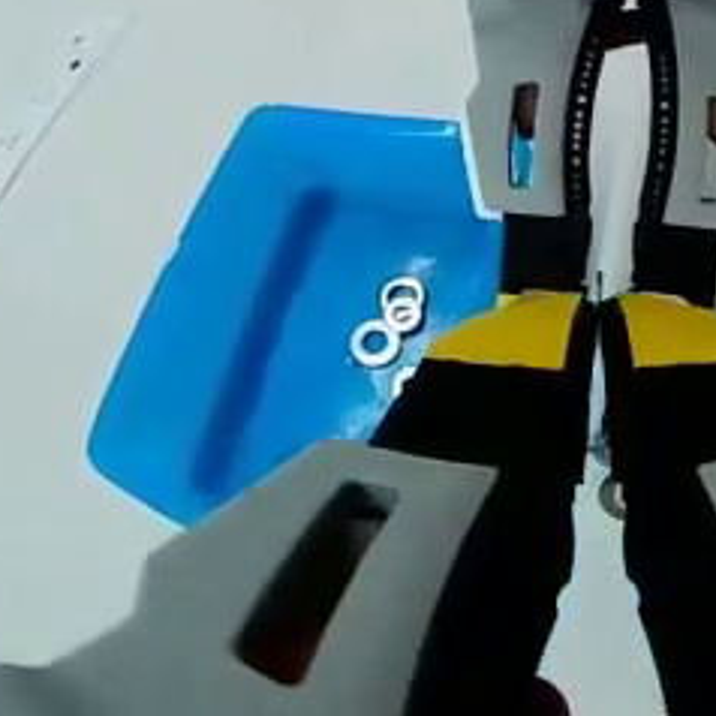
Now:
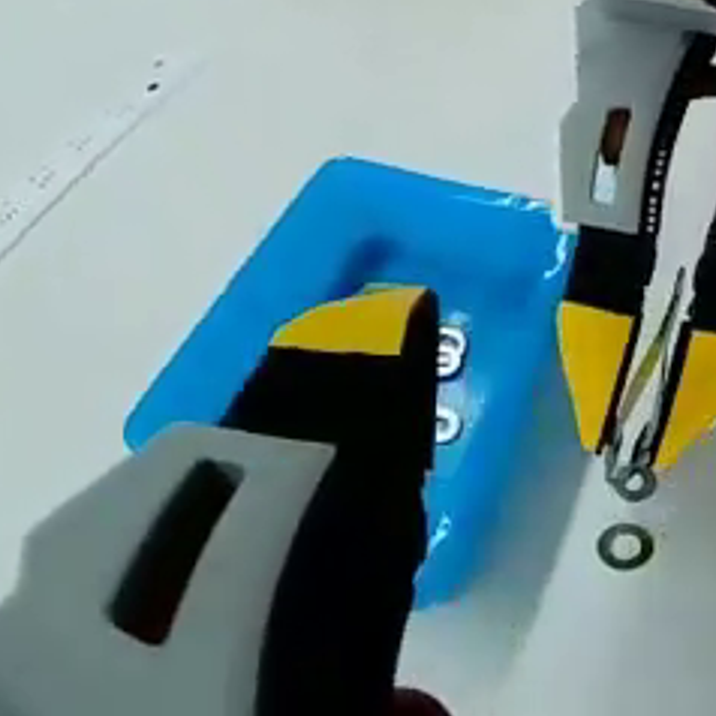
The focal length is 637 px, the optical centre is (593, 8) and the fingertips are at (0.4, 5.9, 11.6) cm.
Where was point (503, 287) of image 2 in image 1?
[459, 225]
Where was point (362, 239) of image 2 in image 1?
[302, 190]
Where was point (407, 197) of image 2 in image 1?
[340, 139]
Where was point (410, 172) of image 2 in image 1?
[340, 112]
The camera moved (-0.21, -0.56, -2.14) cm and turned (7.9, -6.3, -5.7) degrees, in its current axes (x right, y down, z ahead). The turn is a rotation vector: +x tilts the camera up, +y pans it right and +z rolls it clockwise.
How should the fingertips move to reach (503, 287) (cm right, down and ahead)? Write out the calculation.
Match in image 1: (459, 225)
Lens distortion: too large to triangulate
Estimated depth ~ 26.3 cm
Right of the camera ~ -4.0 cm
Down from the camera ~ 12.5 cm
Offset = (right, down, depth) - fingertips = (-4.0, 12.5, 26.3) - (0.4, 5.9, 11.6) = (-4.4, 6.6, 14.7) cm
Between the fingers? no
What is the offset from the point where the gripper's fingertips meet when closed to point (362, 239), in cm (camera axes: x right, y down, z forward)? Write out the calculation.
Match in image 1: (302, 190)
Lens distortion: too large to triangulate
Estimated depth ~ 27.3 cm
Right of the camera ~ -10.9 cm
Down from the camera ~ 10.9 cm
Offset = (right, down, depth) - fingertips = (-10.9, 10.9, 27.3) - (0.4, 5.9, 11.6) = (-11.3, 5.0, 15.7) cm
Between the fingers? no
